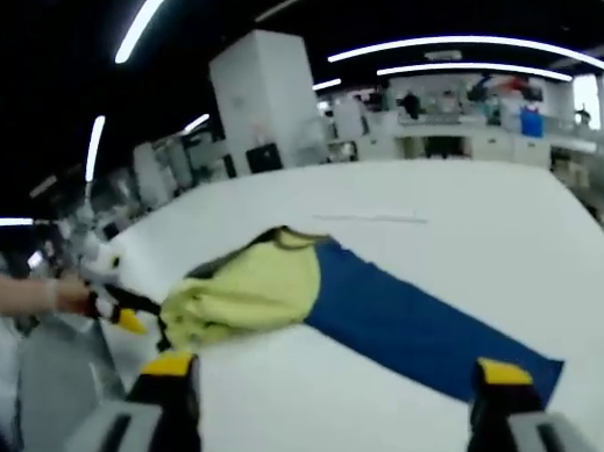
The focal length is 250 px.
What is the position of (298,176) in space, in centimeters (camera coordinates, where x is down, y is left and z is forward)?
(-24.4, 2.0, 117.8)

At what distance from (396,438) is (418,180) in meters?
0.726

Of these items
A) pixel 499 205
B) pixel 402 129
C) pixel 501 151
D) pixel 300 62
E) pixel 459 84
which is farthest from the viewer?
pixel 459 84

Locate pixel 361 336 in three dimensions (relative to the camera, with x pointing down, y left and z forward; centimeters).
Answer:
(12.6, -6.6, 25.2)

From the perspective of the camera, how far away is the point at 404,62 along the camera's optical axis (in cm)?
469.8

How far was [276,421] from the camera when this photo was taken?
182 mm

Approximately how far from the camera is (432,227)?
0.435m

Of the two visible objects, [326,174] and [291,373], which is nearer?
[291,373]

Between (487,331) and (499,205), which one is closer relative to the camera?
(487,331)

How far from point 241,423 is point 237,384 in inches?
2.13

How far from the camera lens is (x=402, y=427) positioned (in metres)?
0.143

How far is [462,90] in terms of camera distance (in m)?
4.286

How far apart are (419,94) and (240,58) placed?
4400mm

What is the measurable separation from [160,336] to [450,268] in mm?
491

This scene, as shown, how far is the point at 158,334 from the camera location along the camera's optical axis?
1.146 feet

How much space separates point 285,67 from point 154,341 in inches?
133.54

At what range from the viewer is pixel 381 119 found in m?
2.234

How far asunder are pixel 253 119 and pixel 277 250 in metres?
2.867

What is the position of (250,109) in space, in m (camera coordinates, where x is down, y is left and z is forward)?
(-1.512, 0.694, 2.875)

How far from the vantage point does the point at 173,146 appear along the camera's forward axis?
5.390 meters

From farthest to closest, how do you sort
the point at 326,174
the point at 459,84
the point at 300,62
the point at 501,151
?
1. the point at 459,84
2. the point at 300,62
3. the point at 501,151
4. the point at 326,174

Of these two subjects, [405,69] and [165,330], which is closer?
[165,330]

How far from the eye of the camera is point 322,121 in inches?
103.63
